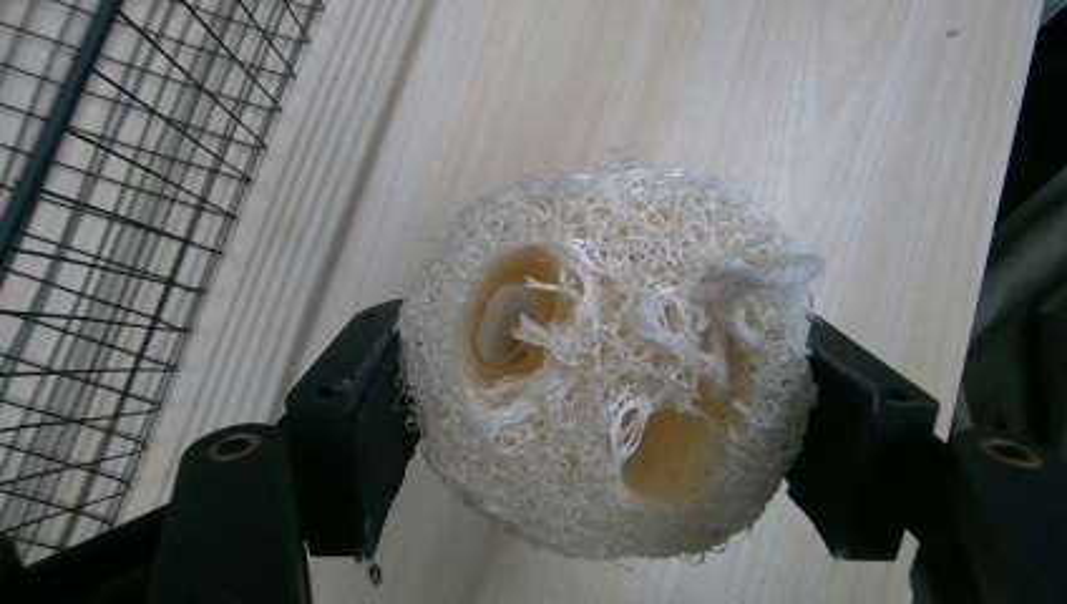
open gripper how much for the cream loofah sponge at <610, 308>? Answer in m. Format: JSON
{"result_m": 0.06}
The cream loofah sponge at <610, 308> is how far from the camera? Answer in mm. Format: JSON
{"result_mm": 77}
